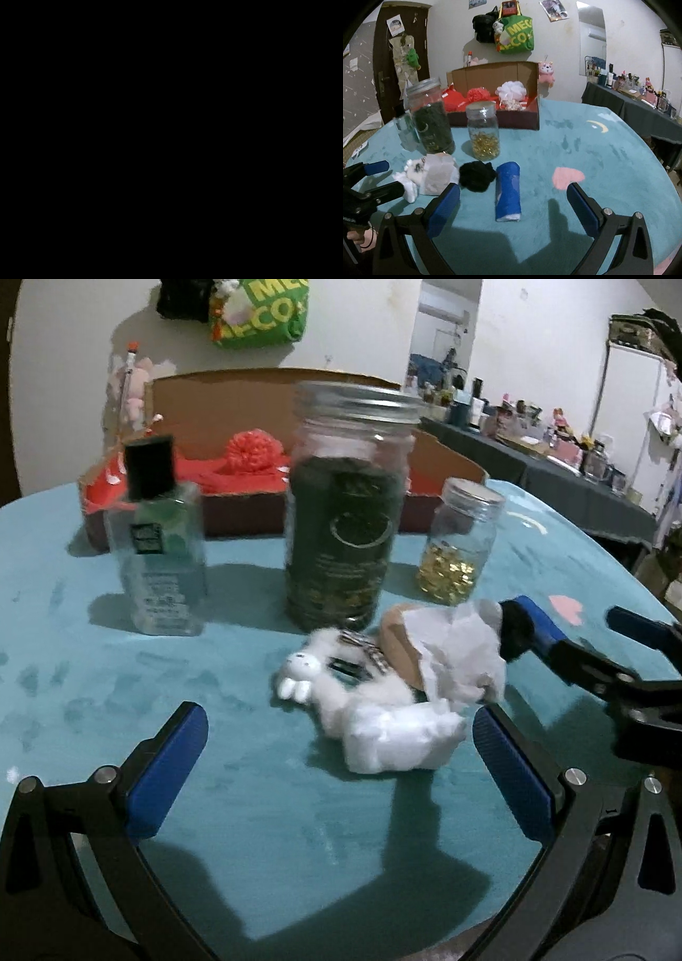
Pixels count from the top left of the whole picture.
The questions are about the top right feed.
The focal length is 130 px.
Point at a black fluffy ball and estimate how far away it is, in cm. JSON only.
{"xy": [476, 176], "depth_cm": 13.7}
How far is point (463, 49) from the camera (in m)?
1.018
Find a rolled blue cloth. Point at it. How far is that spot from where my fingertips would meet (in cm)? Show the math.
Where the fingertips would meet: at (514, 182), depth ~ 12.9 cm
Rolled blue cloth: at (508, 190), depth ~ 12.7 cm
Forward = object depth - fingertip depth = 12.7 - 12.9 = -0.2 cm
Right of the fingertips ~ -0.5 cm
Down from the fingertips ~ 0.8 cm
Straight-line distance = sqrt(forward**2 + right**2 + down**2) = sqrt((-0.2)**2 + (-0.5)**2 + 0.8**2) = 1.0 cm
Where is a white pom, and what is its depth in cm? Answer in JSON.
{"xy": [511, 90], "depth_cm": 38.0}
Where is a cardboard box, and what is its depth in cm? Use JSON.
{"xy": [518, 119], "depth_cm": 24.6}
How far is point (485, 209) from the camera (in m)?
0.124
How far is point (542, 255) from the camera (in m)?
0.082
